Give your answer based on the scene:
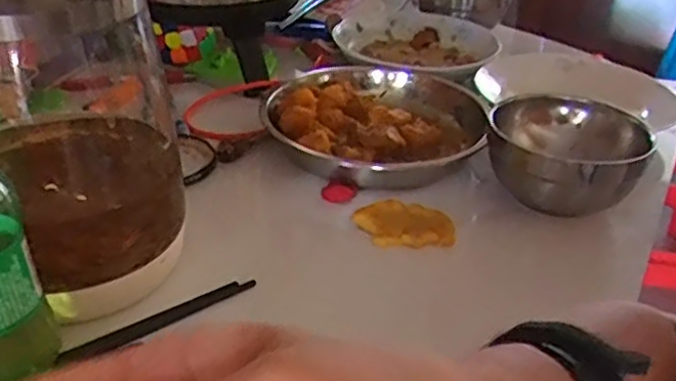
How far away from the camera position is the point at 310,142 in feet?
1.991

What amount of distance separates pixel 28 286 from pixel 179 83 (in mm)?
428

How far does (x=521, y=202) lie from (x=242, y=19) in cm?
35.8

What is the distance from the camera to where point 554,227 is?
0.571 m

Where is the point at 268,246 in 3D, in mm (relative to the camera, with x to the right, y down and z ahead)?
(-56, 45, 555)

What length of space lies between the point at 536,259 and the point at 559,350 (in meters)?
0.383

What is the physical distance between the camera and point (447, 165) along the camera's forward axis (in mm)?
555

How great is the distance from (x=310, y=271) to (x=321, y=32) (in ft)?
1.352

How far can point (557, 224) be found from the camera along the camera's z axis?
566 millimetres

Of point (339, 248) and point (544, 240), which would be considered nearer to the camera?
point (339, 248)

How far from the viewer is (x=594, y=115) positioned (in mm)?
569

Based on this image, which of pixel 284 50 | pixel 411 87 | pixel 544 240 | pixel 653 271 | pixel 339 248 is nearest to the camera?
pixel 339 248

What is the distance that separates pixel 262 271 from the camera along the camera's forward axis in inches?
22.33

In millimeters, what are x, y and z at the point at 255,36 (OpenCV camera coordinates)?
(-89, -167, 746)

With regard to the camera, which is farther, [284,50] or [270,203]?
[284,50]

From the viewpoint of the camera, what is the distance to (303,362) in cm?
15.5

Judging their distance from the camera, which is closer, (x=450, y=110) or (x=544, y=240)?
(x=544, y=240)

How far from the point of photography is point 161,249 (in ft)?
1.444

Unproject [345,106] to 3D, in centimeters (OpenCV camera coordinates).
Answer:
(0.8, -8.4, 68.2)

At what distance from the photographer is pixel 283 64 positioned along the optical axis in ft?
2.770

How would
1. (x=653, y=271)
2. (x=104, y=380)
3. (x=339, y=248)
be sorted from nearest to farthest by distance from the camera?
(x=104, y=380) → (x=339, y=248) → (x=653, y=271)

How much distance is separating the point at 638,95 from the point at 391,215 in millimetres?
314

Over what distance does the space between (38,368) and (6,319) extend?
0.041 meters
